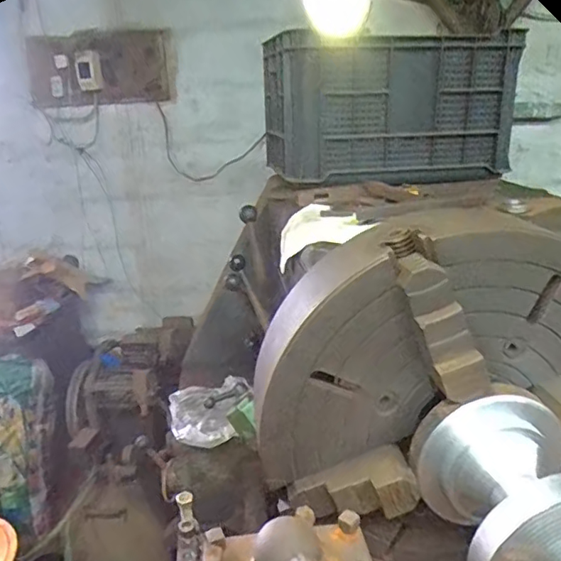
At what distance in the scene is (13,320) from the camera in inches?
73.80

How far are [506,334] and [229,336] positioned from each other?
0.839 metres

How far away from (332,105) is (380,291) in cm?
66.9

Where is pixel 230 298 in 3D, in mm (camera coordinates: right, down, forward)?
(-125, 45, 1358)

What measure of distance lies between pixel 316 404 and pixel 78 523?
109.0cm

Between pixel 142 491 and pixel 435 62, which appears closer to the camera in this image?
pixel 435 62

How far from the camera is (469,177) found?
124.2 centimetres

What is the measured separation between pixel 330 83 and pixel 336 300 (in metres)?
0.696

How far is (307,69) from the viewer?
1111mm

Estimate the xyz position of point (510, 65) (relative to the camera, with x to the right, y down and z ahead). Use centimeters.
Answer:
(48.7, -45.6, 115.7)

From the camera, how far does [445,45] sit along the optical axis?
1150 mm

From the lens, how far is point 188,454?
1.095m

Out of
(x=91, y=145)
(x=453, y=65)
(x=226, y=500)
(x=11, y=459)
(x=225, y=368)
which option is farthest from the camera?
(x=91, y=145)

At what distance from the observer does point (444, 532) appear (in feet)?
2.326

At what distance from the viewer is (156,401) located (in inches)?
56.58

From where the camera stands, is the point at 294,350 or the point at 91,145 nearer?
the point at 294,350

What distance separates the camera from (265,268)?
48.77 inches

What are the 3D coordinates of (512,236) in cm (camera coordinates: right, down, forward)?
(25.9, -4.9, 61.0)

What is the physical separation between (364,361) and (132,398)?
0.987 m

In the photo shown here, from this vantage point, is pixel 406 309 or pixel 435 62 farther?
pixel 435 62

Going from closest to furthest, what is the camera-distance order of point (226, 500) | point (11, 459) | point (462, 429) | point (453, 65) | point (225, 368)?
1. point (462, 429)
2. point (226, 500)
3. point (453, 65)
4. point (225, 368)
5. point (11, 459)

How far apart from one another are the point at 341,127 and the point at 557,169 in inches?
51.07

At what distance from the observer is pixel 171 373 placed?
5.458 feet
